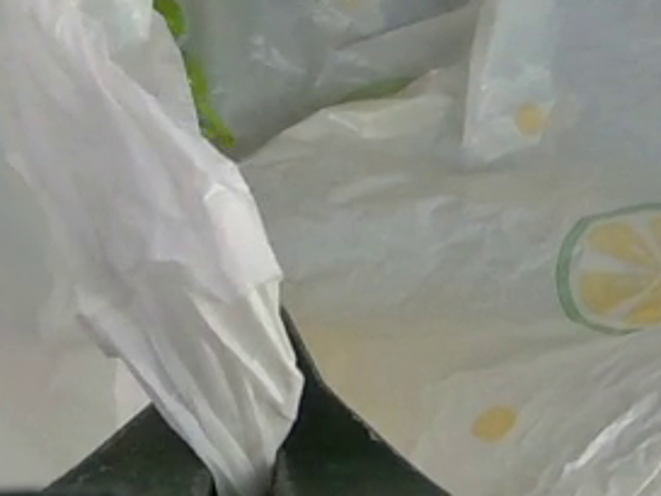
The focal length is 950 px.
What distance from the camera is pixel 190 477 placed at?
3.26 inches

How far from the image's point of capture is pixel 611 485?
0.781 feet

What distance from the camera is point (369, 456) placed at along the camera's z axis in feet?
0.292

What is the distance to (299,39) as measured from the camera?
1.283 feet

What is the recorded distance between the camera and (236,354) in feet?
0.338

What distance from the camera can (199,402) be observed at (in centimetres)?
9.9
